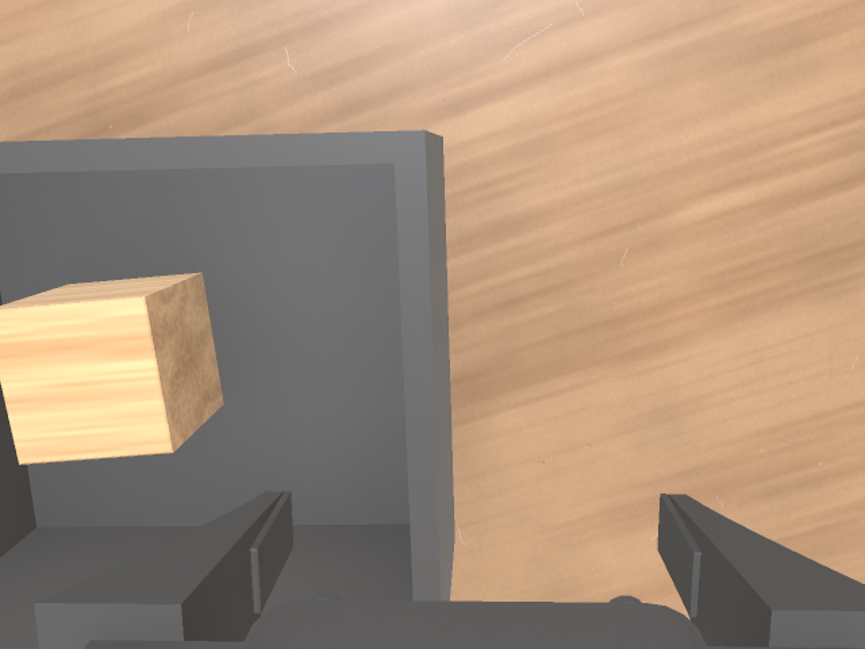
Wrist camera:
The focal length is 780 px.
gap fingertips the cube @ column 107, row 368 - 0.105 m
the point at column 415, row 0 separation from fingertips - 0.143 m
L/R offset from the gripper to the bin @ column 273, row 349 - Left by 0.060 m
TCP advance needed to reach the bin @ column 273, row 349 - 0.090 m
TCP correction for the point at column 845, row 27 - Right by 0.100 m, then up by 0.102 m
forward fingertip travel left to the point at column 845, row 27 - 0.089 m
